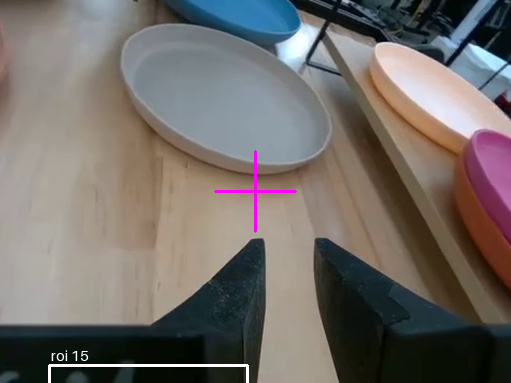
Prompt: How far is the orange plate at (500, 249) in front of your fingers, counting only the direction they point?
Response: 7.7 cm

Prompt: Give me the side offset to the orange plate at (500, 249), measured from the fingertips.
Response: 12.4 cm right

